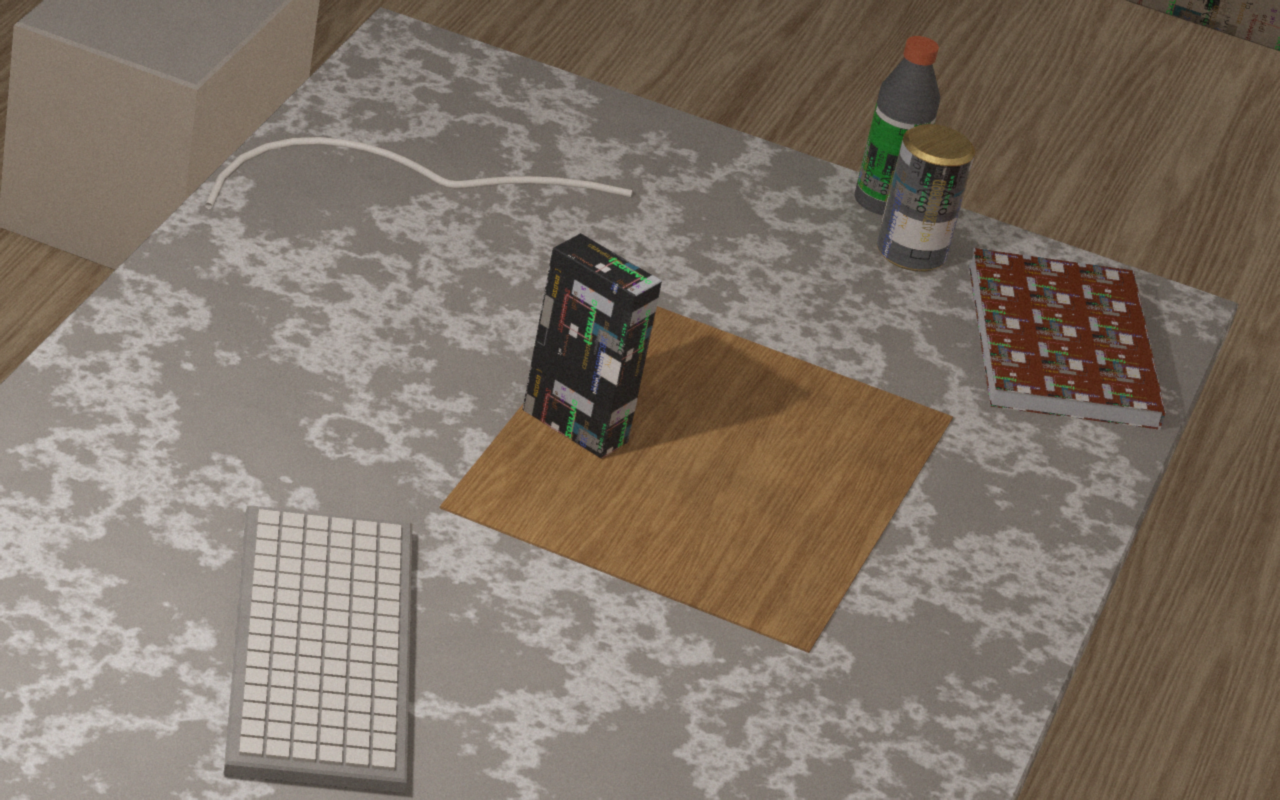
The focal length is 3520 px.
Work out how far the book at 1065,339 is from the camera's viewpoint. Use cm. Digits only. 312
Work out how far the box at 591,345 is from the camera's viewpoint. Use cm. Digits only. 285
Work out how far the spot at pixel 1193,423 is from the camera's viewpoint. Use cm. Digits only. 444
